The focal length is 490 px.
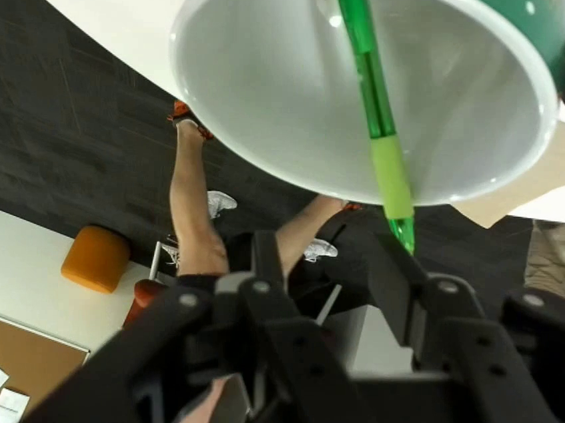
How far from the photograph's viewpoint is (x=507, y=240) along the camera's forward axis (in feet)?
7.19

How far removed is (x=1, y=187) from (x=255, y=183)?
251.1 centimetres

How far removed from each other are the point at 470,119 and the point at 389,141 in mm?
29

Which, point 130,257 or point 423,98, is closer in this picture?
point 423,98

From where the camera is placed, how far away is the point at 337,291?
12.202 ft

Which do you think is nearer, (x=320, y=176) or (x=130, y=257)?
(x=320, y=176)

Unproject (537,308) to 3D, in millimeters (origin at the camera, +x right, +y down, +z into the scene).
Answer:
(60, 23, 123)

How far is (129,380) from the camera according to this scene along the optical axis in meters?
0.09

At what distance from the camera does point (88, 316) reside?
4.06 m

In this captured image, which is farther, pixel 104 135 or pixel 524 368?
pixel 104 135

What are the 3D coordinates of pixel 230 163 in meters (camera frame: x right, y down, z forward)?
(-0.241, -0.221, 2.236)

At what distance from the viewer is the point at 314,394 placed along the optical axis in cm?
8.2

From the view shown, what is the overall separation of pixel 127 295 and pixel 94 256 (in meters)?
0.50

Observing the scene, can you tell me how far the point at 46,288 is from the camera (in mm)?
4001

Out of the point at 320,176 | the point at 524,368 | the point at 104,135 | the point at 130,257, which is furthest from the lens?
the point at 130,257

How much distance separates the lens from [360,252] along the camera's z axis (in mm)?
2835

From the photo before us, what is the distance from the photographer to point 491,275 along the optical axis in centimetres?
262.8

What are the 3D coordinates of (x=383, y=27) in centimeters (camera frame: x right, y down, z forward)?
(4.1, -7.6, 20.7)

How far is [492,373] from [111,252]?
167.82 inches

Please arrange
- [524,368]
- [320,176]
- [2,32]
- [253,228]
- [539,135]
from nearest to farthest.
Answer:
1. [524,368]
2. [539,135]
3. [320,176]
4. [2,32]
5. [253,228]

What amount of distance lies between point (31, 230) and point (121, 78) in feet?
9.51

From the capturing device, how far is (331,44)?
210 millimetres

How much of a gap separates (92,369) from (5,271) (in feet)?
14.72
